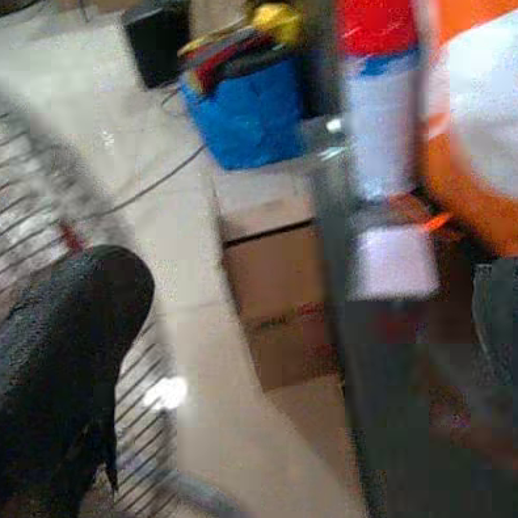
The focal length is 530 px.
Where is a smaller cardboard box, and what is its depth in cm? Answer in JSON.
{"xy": [270, 241], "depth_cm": 100.7}
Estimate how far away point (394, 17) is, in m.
0.388
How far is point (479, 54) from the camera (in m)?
0.319
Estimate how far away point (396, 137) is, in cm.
45.0
